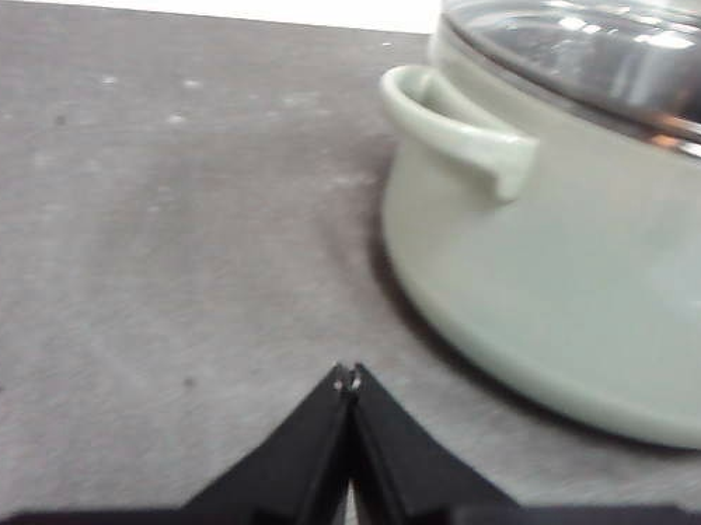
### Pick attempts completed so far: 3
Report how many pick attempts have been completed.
3 pick attempts

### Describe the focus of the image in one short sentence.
The image is slightly soft and blurry overall.

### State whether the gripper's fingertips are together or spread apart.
together

### I'd like the distance from the camera to the pot at (x=592, y=270). Round it. Say it as you would aloud.
Twenty-three centimetres.

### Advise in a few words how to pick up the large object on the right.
lift it by its side handles

### How far do you reckon the pot at (x=592, y=270) is from the point at (x=309, y=65)? Round it. Say it as you would aloud.
Forty-four centimetres.

